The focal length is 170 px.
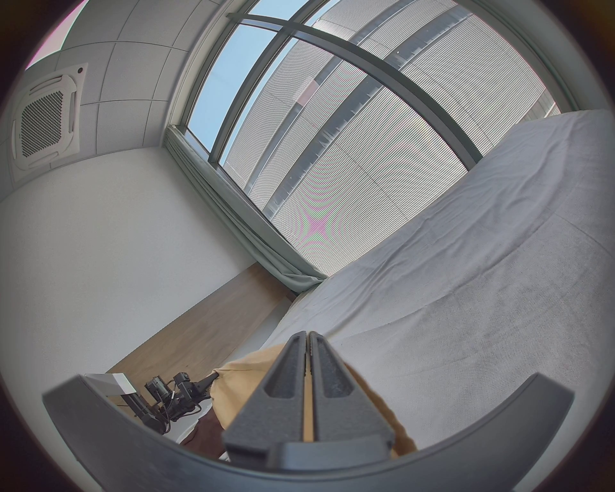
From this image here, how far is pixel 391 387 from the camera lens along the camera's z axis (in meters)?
0.20

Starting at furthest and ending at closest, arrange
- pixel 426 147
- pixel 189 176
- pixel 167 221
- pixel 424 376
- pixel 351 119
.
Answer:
pixel 189 176, pixel 167 221, pixel 351 119, pixel 426 147, pixel 424 376

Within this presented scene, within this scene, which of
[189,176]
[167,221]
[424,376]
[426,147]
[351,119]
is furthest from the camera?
[189,176]

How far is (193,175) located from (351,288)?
1747mm

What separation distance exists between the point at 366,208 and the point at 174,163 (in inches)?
86.28

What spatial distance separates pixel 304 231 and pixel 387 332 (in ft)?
3.34

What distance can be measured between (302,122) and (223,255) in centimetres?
121.0

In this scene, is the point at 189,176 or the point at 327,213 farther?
the point at 189,176

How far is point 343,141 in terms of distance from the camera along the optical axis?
0.95 metres

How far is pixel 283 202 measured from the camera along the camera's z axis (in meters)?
1.28

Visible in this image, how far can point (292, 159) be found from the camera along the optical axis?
1.13 meters

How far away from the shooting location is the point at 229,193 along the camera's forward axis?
1.30 meters

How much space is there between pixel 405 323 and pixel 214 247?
143.1cm

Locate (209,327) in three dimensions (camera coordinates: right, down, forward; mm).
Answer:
(-612, 514, 885)

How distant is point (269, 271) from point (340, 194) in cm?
81.7

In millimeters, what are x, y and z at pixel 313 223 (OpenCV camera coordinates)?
(45, -168, 1225)

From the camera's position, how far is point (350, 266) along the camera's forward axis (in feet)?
3.40

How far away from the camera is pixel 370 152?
0.92m

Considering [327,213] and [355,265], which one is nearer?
[355,265]

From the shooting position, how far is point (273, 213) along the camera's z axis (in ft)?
4.46

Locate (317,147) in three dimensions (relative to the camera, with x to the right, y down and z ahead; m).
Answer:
(0.068, -0.671, 1.029)

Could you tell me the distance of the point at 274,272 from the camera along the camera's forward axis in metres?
1.32

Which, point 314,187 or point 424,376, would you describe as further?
point 314,187
